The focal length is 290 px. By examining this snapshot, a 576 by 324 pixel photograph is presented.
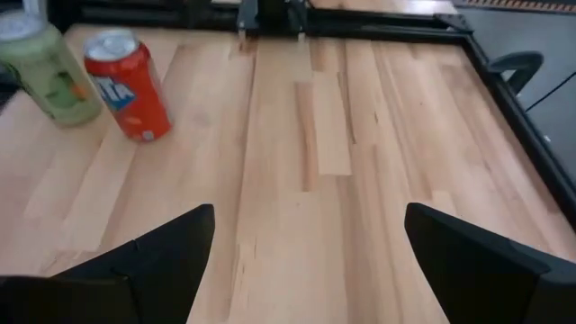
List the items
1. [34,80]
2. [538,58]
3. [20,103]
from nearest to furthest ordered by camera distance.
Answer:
1. [34,80]
2. [20,103]
3. [538,58]

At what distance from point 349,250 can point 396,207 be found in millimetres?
82

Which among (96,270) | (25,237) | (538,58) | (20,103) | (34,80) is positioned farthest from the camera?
(538,58)

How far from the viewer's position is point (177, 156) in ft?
1.204

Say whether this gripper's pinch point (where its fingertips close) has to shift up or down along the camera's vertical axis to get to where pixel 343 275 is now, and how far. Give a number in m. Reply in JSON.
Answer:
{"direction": "down", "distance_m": 0.094}

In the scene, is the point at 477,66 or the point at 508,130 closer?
the point at 508,130

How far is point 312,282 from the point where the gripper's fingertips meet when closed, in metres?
0.204

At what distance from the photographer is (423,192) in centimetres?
35.7

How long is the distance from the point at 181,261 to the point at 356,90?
432mm

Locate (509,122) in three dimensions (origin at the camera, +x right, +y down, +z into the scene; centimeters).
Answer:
(33.6, -6.2, 43.2)

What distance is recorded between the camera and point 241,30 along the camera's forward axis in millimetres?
513

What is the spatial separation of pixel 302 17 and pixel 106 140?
38.0cm

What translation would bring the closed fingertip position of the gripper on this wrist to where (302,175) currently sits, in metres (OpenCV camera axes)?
(0.010, -0.004, 0.251)

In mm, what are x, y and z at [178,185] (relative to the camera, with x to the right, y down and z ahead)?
(-126, 26, 342)

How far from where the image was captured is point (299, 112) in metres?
0.426

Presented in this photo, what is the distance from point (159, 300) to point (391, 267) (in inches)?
10.97

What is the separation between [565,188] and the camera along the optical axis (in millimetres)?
352

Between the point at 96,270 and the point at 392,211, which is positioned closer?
the point at 96,270

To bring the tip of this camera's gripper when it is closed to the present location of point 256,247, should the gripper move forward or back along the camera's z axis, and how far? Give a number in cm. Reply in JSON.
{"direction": "forward", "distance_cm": 19.5}

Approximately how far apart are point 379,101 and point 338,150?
0.125 m

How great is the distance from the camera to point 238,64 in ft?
1.585

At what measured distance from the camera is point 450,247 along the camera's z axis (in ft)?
0.267

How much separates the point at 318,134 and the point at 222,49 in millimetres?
243

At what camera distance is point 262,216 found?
1.068 feet

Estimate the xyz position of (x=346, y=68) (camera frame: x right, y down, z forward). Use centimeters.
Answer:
(10.3, -16.1, 49.2)

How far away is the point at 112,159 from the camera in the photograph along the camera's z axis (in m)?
0.358

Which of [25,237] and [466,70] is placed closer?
[25,237]
